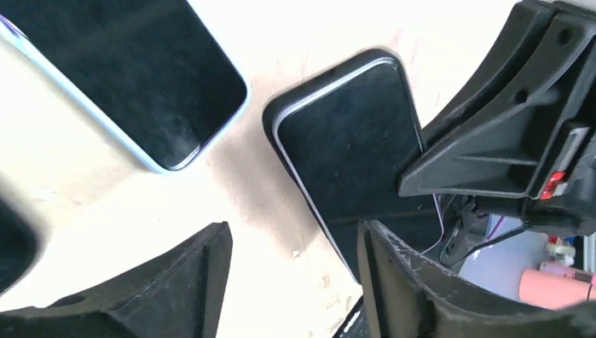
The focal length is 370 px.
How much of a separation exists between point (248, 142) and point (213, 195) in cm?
4.0

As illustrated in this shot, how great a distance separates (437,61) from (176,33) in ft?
0.993

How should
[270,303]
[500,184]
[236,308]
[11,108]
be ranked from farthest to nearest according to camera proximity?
[270,303], [236,308], [500,184], [11,108]

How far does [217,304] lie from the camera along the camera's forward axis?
5.11 inches

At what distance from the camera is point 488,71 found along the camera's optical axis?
20.2 cm

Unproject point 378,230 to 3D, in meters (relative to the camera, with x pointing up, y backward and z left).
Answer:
(-0.021, -0.127, -0.028)

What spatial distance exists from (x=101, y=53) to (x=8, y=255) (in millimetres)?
91

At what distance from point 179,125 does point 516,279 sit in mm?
705

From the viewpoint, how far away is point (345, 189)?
204 mm

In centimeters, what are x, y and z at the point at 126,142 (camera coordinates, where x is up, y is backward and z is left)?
(1.2, -17.5, 8.0)

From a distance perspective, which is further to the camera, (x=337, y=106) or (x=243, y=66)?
(x=243, y=66)

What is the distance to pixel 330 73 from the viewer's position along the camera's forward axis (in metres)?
0.174

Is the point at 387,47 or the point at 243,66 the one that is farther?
the point at 387,47

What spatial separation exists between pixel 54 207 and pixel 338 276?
21.9 cm

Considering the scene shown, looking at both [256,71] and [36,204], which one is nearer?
[36,204]

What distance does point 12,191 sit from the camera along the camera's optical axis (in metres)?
0.158

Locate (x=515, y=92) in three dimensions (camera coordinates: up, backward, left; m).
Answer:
(0.040, -0.183, -0.113)

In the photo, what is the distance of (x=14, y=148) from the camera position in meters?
0.156

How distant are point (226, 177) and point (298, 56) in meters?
0.099

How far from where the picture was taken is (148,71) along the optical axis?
7.01 inches

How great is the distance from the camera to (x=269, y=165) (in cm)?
24.9

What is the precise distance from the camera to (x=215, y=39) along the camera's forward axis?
20.0cm

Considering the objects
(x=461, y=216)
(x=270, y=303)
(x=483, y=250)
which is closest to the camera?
(x=270, y=303)
